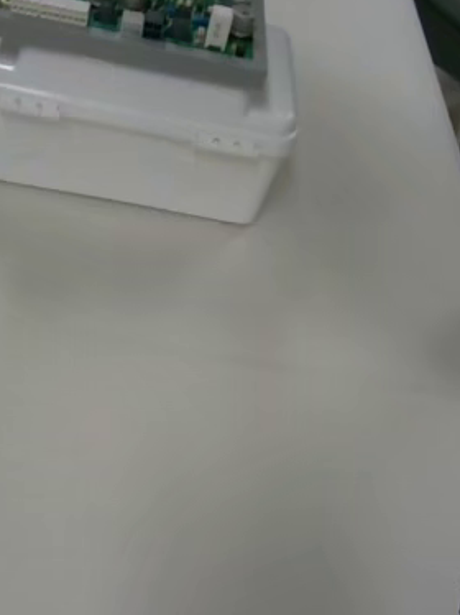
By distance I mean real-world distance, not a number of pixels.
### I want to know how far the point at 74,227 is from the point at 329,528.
Estimated: 29.5 cm.

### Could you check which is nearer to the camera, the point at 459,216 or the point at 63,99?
The point at 63,99 is closer to the camera.

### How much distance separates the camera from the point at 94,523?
It's roughly 37.2 cm from the lens.

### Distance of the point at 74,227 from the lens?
Maybe 51.1 cm.

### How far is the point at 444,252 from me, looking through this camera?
The camera is 60.7 cm from the point at 444,252.

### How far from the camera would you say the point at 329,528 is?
40.9 cm, roughly.

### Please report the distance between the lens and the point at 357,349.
The point at 357,349 sits about 50.7 cm away.

